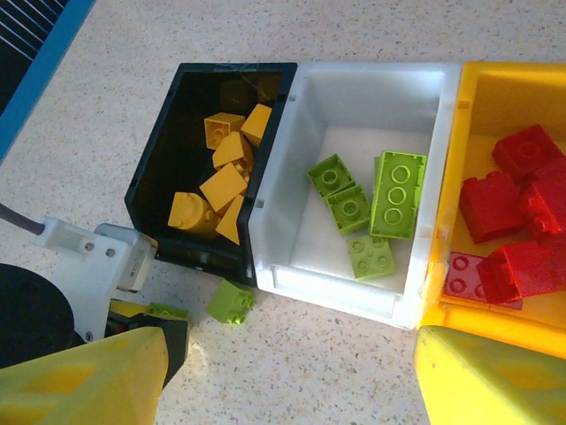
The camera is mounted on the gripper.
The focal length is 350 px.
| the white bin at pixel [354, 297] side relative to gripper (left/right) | right |
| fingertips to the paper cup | not found |
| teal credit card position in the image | can't see any teal credit card |
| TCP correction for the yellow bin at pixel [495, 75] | right by 14 cm, up by 6 cm |
